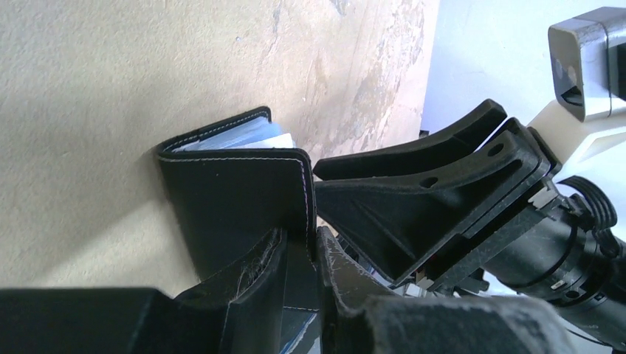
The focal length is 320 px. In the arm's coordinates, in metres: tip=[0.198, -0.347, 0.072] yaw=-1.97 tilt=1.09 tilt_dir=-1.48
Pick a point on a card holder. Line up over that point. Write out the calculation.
Card holder: at (240, 189)
Going straight down, the gripper lands at: (202, 200)
Offset right in the picture ≈ -0.014 m (measured in the arm's xy plane; from this camera angle, the point appears right of the landing spot)
Offset up in the picture ≈ 0.023 m
Picture right, in the arm's axes = (cos(yaw), sin(yaw)) = (cos(-1.97), sin(-1.97)) = (-0.389, -0.921)
Picture up, in the arm's axes = (-sin(yaw), cos(yaw)) = (0.921, -0.389)
Move = offset right × picture right + offset up × picture up = -0.014 × (-0.389, -0.921) + 0.023 × (0.921, -0.389) = (0.027, 0.004) m
New position = tip + move = (0.198, -0.347) + (0.027, 0.004) = (0.225, -0.343) m
Distance to move = √(0.027² + 0.004²) = 0.027 m
Lined up to begin with (within 0.02 m)? 0.027 ≥ 0.02, so no
